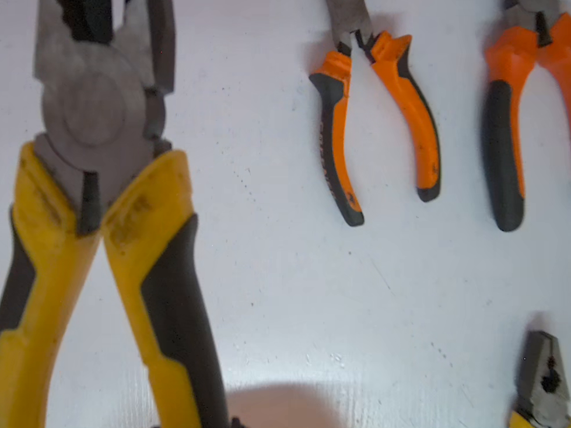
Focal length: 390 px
<question>When you look at this photo, can you tell me which of the two, the point at column 181, row 228 or the point at column 238, row 36, is positioned farther away from the camera that took it?</question>
<answer>the point at column 238, row 36</answer>
<question>Camera distance of the point at column 243, row 249? No need to be exact.</question>
<answer>roughly 0.26 m</answer>
<question>So how far away from us is the point at column 333, row 100 in this picture? No need to be exact.</question>
<answer>roughly 0.24 m</answer>
<question>Estimate how far from the lens the point at column 358, row 164 is. No need to be exact.</question>
<answer>roughly 0.26 m</answer>
